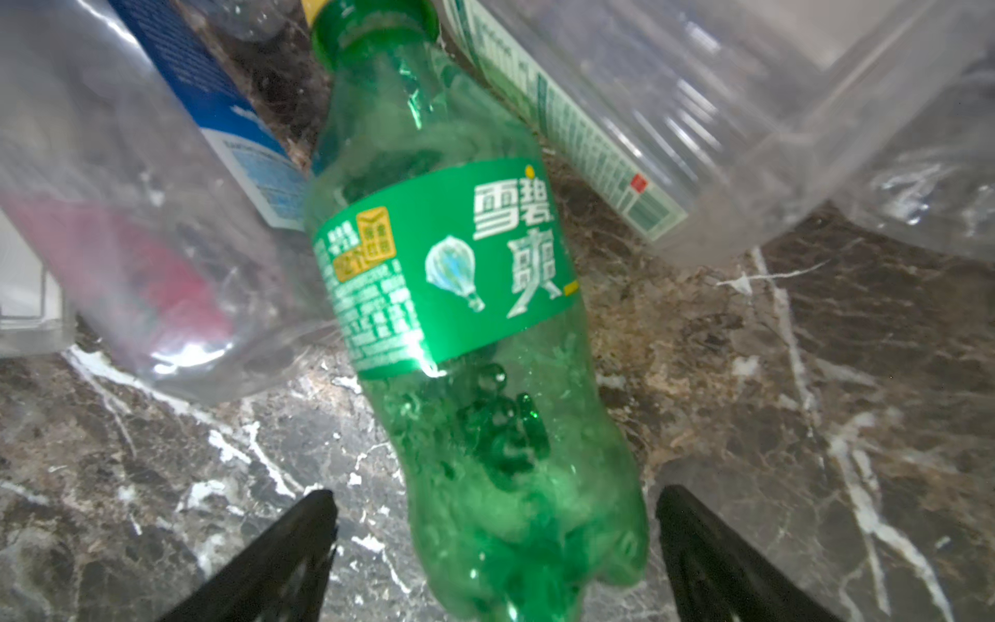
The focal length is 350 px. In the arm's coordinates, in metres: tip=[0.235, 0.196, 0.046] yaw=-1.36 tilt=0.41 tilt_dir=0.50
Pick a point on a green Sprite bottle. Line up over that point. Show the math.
Green Sprite bottle: pixel (457, 301)
Where the gripper would land: (493, 506)
Offset right in the image ≈ -0.003 m
Offset up in the image ≈ 0.054 m
Image right, in the arm's axes = (cos(yaw), sin(yaw)) = (cos(-1.36), sin(-1.36)) = (0.209, -0.978)
Image up, in the arm's axes = (-sin(yaw), cos(yaw)) = (0.978, 0.209)
Move = offset right × image right + offset up × image up = -0.003 × (0.209, -0.978) + 0.054 × (0.978, 0.209) = (0.052, 0.014) m
New position = tip + move = (0.235, 0.196) + (0.052, 0.014) = (0.287, 0.210) m
Length of the move = √(0.052² + 0.014²) = 0.054 m
Already lined up (within 0.02 m)? 0.054 ≥ 0.02, so no
